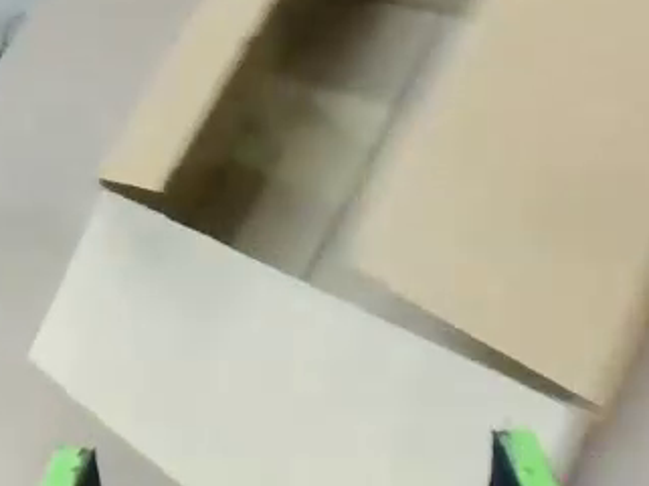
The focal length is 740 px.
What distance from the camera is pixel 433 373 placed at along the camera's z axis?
0.345m

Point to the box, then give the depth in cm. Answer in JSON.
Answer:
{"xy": [423, 191], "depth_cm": 37.9}

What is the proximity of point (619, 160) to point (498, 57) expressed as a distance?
3.55 inches

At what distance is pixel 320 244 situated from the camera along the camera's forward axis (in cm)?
54.4

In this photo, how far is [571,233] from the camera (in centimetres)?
32.7

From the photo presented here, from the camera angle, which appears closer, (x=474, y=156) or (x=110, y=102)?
(x=474, y=156)

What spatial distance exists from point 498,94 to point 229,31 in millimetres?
203

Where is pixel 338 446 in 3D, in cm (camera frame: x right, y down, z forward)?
(0.8, 10.2, 36.1)

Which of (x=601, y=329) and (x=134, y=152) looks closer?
(x=601, y=329)

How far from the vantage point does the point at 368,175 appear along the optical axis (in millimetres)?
545

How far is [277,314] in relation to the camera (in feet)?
1.358

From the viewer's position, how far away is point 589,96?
1.133 ft

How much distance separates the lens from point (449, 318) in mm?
345

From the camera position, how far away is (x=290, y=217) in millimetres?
573

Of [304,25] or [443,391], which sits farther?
[304,25]

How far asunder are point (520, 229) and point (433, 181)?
5.6 cm

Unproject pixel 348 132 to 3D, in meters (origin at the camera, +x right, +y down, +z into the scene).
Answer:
(0.020, -0.086, 0.573)

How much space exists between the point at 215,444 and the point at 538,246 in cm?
20.9
